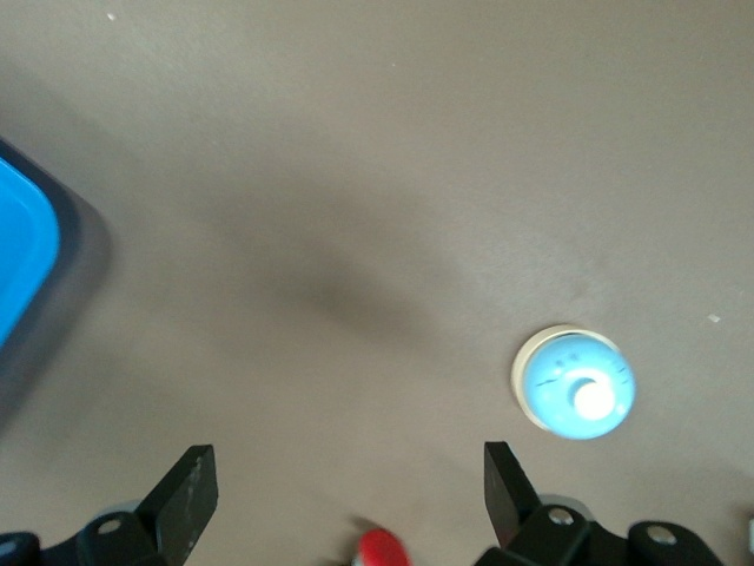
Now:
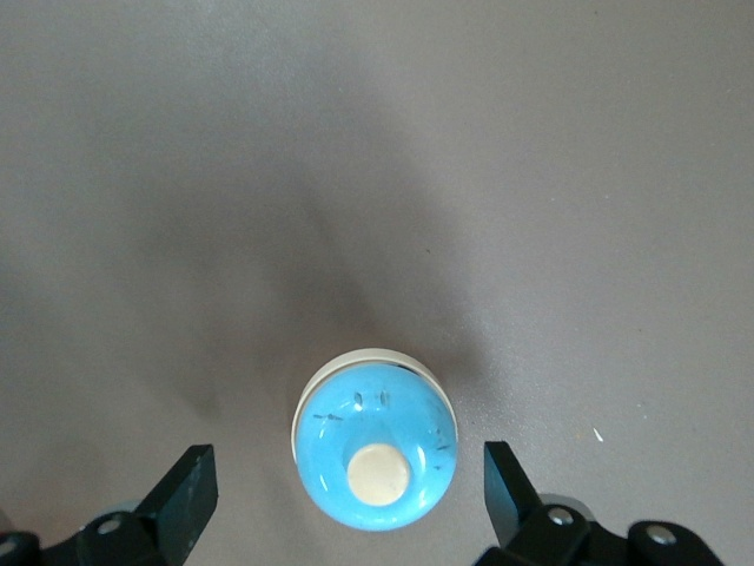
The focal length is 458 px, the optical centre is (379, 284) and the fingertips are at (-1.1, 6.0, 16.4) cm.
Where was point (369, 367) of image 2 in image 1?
[552, 343]
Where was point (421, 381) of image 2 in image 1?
[588, 338]
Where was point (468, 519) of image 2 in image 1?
[651, 408]
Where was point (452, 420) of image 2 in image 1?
[618, 351]
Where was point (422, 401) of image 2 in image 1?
[595, 349]
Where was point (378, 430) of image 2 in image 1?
[580, 375]
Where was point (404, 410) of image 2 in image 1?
[589, 358]
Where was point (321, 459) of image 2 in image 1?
[553, 408]
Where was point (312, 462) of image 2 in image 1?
[549, 412]
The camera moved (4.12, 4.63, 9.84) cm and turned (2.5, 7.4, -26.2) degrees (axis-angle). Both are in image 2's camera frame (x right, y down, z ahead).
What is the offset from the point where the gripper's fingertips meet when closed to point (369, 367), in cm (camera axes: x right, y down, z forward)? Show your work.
Same point in image 1: (552, 343)
Lens distortion: small
Corrected for the turn = (552, 343) rotated by (-2.5, -7.4, 26.2) degrees = (444, 416)
Disparity in x = 444 - 369 = 75 px
Pixels from centre = 444 - 379 = 65 px
Depth = (focal length * move right - pixels from centre * move ahead) / disparity = (458 * 4.12 - 65 * 9.84) / 75 = (1886.96 - 639.6) / 75 = 1247.36 / 75 = 16.6 cm
Right of the camera = (x - centre x) * depth / focal length = (369 - 379) * 16.6 / 458 = -0.4 cm
Down from the camera = (y - centre y) * depth / focal length = (367 - 284) * 16.6 / 458 = 3.0 cm
Offset = (right, down, depth) - fingertips = (-0.4, 3.0, 16.6) - (-1.1, 6.0, 16.4) = (0.7, -3.0, 0.2) cm
Between the fingers? no
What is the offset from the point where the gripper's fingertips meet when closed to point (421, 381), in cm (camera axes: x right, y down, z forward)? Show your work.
Same point in image 1: (588, 338)
Lens distortion: small
Corrected for the turn = (588, 338) rotated by (-2.5, -7.4, 26.2) degrees = (476, 426)
Disparity in x = 476 - 421 = 55 px
Pixels from centre = 476 - 379 = 97 px
Depth = (focal length * move right - pixels from centre * move ahead) / disparity = (458 * 4.12 - 97 * 9.84) / 55 = (1886.96 - 954.48) / 55 = 932.48 / 55 = 17.0 cm
Right of the camera = (x - centre x) * depth / focal length = (421 - 379) * 17.0 / 458 = 1.6 cm
Down from the camera = (y - centre y) * depth / focal length = (381 - 284) * 17.0 / 458 = 3.6 cm
Offset = (right, down, depth) - fingertips = (1.6, 3.6, 17.0) - (-1.1, 6.0, 16.4) = (2.7, -2.4, 0.6) cm
Between the fingers? no
